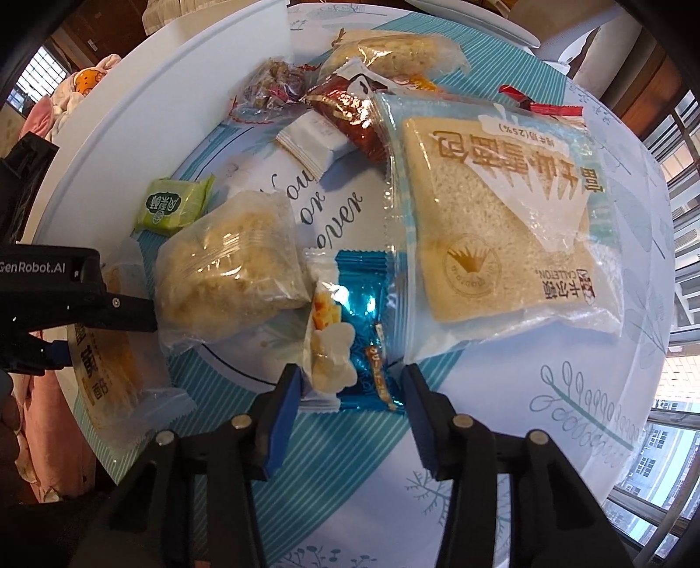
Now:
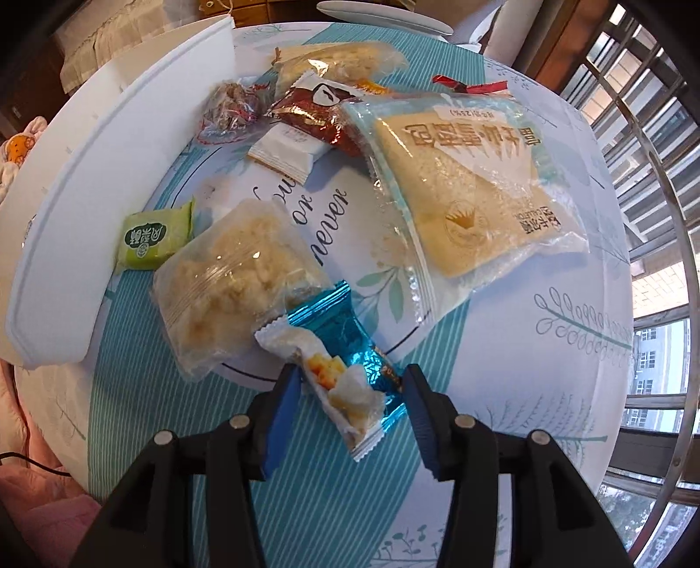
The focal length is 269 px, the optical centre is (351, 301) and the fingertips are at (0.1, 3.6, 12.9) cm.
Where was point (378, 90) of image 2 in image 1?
[430, 89]
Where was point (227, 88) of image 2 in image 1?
[271, 66]
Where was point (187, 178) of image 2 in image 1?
[216, 152]
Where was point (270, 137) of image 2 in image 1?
[298, 125]
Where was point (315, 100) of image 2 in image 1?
[349, 91]
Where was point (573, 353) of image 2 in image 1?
[564, 440]
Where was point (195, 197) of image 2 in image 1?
[215, 174]
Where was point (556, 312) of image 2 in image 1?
[561, 391]
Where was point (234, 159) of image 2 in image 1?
[264, 141]
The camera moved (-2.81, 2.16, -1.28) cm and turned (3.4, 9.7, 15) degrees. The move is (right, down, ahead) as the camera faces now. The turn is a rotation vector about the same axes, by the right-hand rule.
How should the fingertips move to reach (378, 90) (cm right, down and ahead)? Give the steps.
In image 1: (430, 89)
Lens distortion: significant, but it mostly cancels in the depth
Without the rotation = (430, 89) rotated by (-3.4, -9.7, -15) degrees = (329, 110)
Parallax in x = 329 − 378 = -49 px
Pixels from centre = 329 − 351 = -22 px
Depth = (focal length × move right − pixels from centre × move ahead) ÷ parallax = (269 × (-2.81) − (-22) × (-1.28)) ÷ (-49) = (-755.89 − 28.16) ÷ (-49) = -784.05 ÷ (-49) = 16.0 cm
Right of the camera ≈ 2.1 cm
Down from the camera ≈ -16.4 cm
Offset = (right, down, depth) − fingertips = (2.1, -16.4, 16.0) − (0.1, 3.6, 12.9) = (2.0, -20.0, 3.1) cm
Between the fingers? no
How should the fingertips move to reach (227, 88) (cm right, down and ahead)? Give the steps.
In image 1: (271, 66)
Lens distortion: too large to triangulate
Depth ≈ 14.3 cm
Right of the camera ≈ -9.7 cm
Down from the camera ≈ -16.6 cm
Offset = (right, down, depth) − fingertips = (-9.7, -16.6, 14.3) − (0.1, 3.6, 12.9) = (-9.8, -20.2, 1.4) cm
Between the fingers? no
